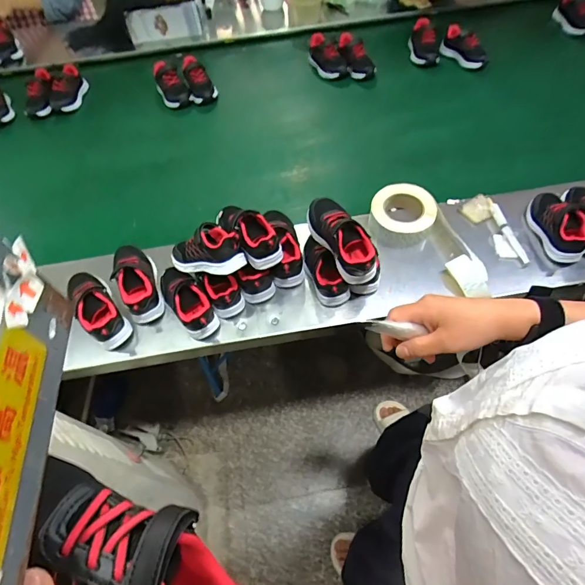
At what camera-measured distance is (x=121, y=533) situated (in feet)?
0.68

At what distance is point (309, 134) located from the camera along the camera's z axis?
3.402ft

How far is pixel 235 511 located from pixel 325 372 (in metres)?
0.53

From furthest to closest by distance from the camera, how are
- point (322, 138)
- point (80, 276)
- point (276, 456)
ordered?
point (276, 456), point (322, 138), point (80, 276)

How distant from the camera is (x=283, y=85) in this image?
1174 mm

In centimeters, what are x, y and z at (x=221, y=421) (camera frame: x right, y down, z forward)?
(-23.7, 42.9, 132.5)

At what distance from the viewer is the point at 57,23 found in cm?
143.0

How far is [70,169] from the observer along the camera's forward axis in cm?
105.4

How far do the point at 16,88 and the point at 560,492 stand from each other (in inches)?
61.50

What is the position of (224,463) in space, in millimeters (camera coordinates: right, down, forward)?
(-212, 533, 1246)

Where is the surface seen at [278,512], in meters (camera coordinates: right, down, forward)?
(-0.040, 0.645, 1.169)

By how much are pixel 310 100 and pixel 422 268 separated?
63.6 cm

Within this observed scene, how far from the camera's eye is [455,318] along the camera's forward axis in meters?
0.40

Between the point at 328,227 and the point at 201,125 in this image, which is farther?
the point at 201,125

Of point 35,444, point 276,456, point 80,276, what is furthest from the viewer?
point 276,456

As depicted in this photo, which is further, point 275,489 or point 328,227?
point 275,489

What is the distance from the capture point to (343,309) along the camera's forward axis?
73.6cm

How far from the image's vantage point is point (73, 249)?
0.90 m

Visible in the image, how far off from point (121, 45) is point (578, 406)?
1550mm

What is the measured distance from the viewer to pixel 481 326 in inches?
15.56

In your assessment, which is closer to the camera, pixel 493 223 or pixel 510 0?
pixel 493 223

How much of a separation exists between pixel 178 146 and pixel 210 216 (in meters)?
0.28

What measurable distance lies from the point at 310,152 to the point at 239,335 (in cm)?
53.6
